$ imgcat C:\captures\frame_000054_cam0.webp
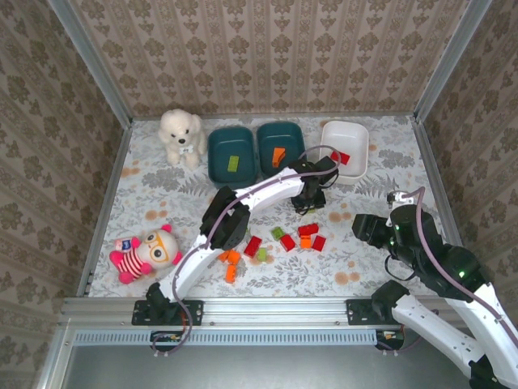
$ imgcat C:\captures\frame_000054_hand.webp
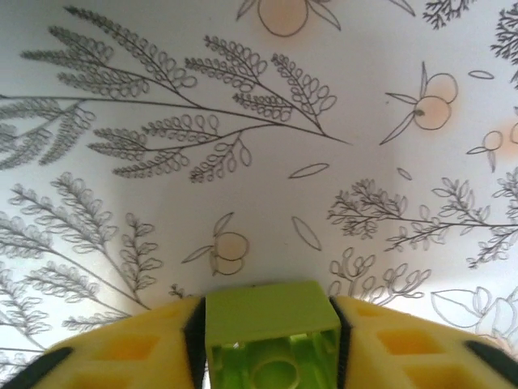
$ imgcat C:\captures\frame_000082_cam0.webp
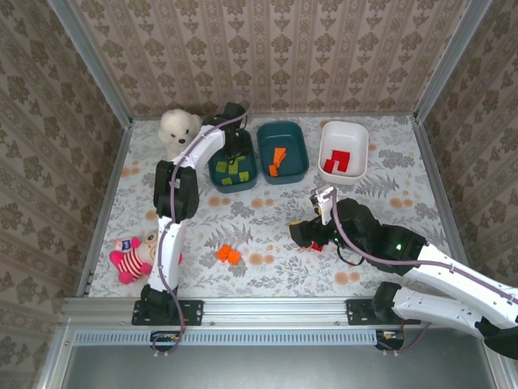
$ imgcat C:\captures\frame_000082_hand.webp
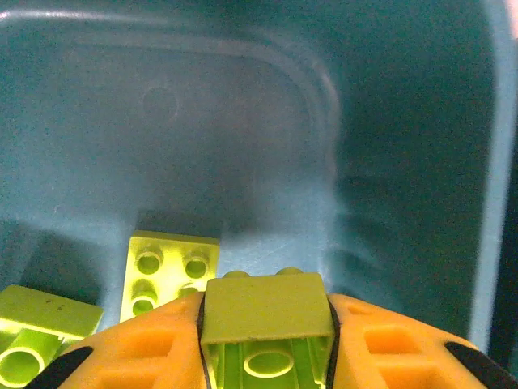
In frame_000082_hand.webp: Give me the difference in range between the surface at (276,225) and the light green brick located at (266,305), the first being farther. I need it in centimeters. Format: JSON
{"estimate_cm": 4.6}
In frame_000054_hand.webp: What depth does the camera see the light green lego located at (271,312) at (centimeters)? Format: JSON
{"estimate_cm": 7.9}
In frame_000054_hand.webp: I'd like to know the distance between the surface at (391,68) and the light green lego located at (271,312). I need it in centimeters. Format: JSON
{"estimate_cm": 6.9}
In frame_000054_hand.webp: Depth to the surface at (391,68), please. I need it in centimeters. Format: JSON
{"estimate_cm": 8.0}
